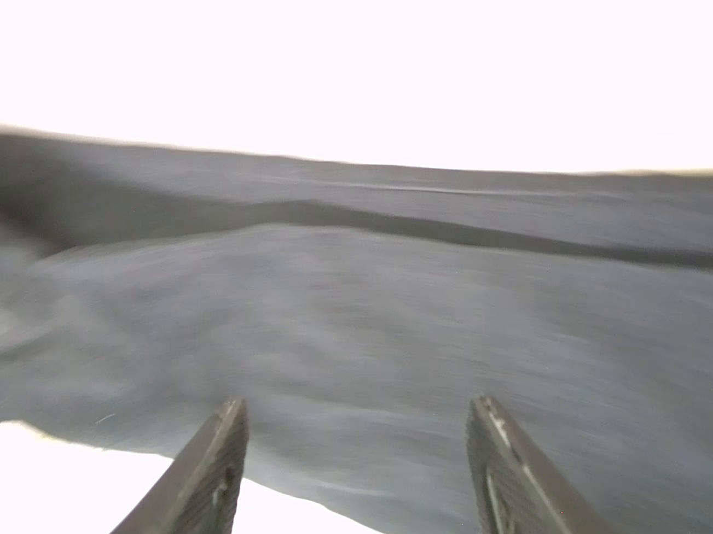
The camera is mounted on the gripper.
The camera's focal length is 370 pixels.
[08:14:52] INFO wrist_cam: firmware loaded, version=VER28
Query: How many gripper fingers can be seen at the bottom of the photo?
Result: Two gripper fingers can be seen.
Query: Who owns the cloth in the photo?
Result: The photo can't show who owns the cloth.
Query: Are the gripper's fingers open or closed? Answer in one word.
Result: Open
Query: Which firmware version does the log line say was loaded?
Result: The log line says firmware version VER28 was loaded.
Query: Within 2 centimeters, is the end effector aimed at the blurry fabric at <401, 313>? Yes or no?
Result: No
